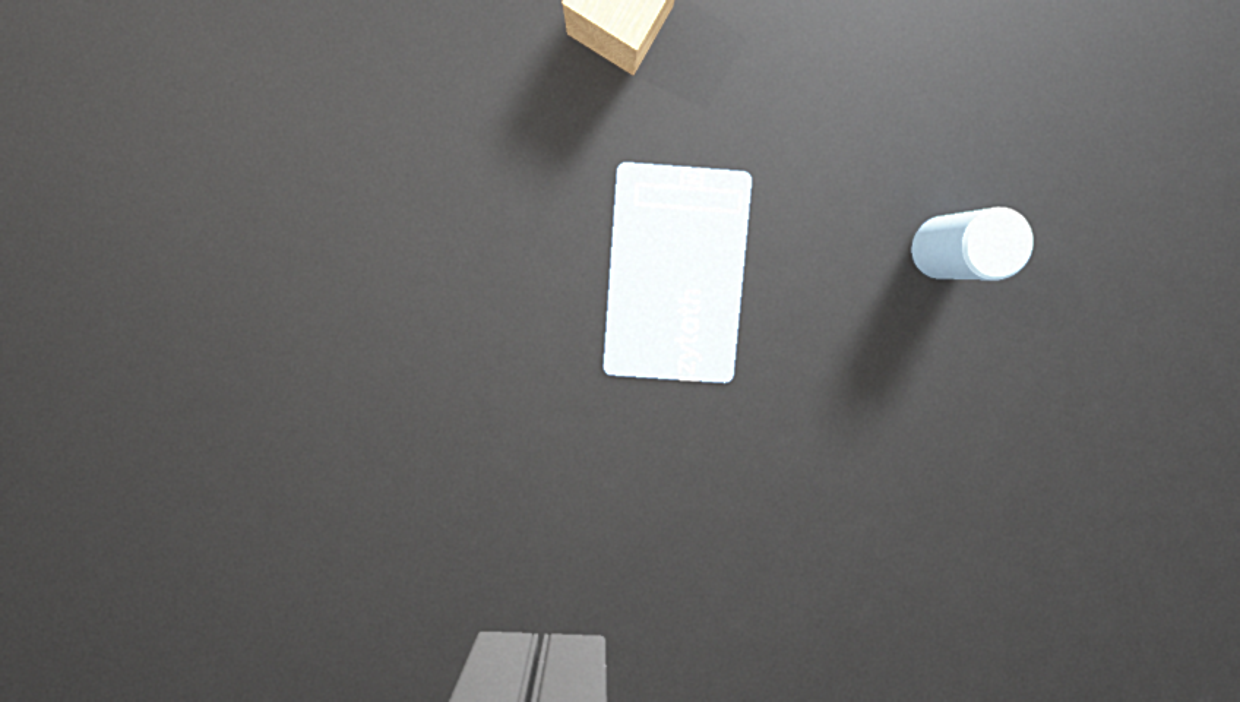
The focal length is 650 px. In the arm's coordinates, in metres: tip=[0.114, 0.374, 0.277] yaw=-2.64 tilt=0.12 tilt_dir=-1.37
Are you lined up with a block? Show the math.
Block: at (617, 27)
Spot straight below the gripper: (585, 398)
Offset right in the picture ≈ 0.009 m
Offset up in the picture ≈ 0.137 m
Picture right, in the arm's axes = (cos(yaw), sin(yaw)) = (cos(-2.64), sin(-2.64)) = (-0.877, -0.481)
Picture up, in the arm's axes = (-sin(yaw), cos(yaw)) = (0.481, -0.877)
Move = offset right * picture right + offset up * picture up = 0.009 * (-0.877, -0.481) + 0.137 * (0.481, -0.877) = (0.058, -0.124) m
New position = tip + move = (0.114, 0.374) + (0.058, -0.124) = (0.172, 0.250) m
Distance to move = sqrt(0.058^2 + (-0.124)^2) = 0.137 m
Lined up (within 0.02 m)? 0.137 >= 0.02, so no
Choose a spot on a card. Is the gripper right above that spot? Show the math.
Card: at (676, 272)
Spot straight below the gripper: (585, 398)
Offset right in the picture ≈ 0.036 m
Offset up in the picture ≈ 0.053 m
Picture right, in the arm's axes = (cos(yaw), sin(yaw)) = (cos(-2.64), sin(-2.64)) = (-0.877, -0.481)
Picture up, in the arm's axes = (-sin(yaw), cos(yaw)) = (0.481, -0.877)
Move = offset right * picture right + offset up * picture up = 0.036 * (-0.877, -0.481) + 0.053 * (0.481, -0.877) = (-0.006, -0.064) m
New position = tip + move = (0.114, 0.374) + (-0.006, -0.064) = (0.108, 0.310) m
Distance to move = sqrt((-0.006)^2 + (-0.064)^2) = 0.064 m
Lined up (within 0.02 m)? 0.064 >= 0.02, so no
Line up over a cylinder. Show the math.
Cylinder: at (973, 244)
Spot straight below the gripper: (585, 398)
Offset right in the picture ≈ 0.135 m
Offset up in the picture ≈ 0.066 m
Picture right, in the arm's axes = (cos(yaw), sin(yaw)) = (cos(-2.64), sin(-2.64)) = (-0.877, -0.481)
Picture up, in the arm's axes = (-sin(yaw), cos(yaw)) = (0.481, -0.877)
Move = offset right * picture right + offset up * picture up = 0.135 * (-0.877, -0.481) + 0.066 * (0.481, -0.877) = (-0.087, -0.123) m
New position = tip + move = (0.114, 0.374) + (-0.087, -0.123) = (0.027, 0.251) m
Distance to move = sqrt((-0.087)^2 + (-0.123)^2) = 0.151 m
Lined up before moving (within 0.02 m)? 0.151 >= 0.02, so no
